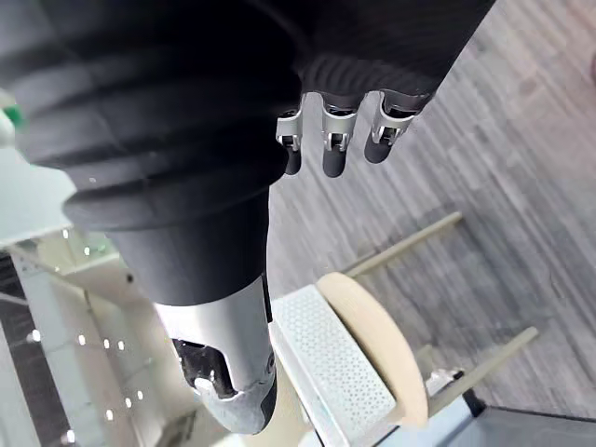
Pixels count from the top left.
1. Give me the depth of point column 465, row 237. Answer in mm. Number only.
814
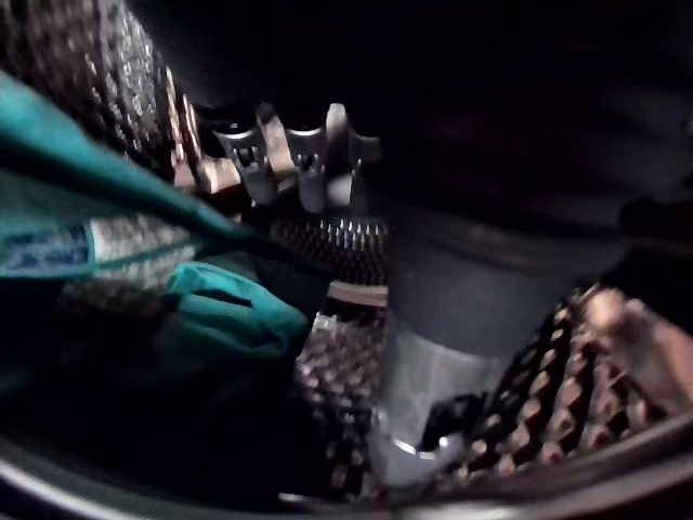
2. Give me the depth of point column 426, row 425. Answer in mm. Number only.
74
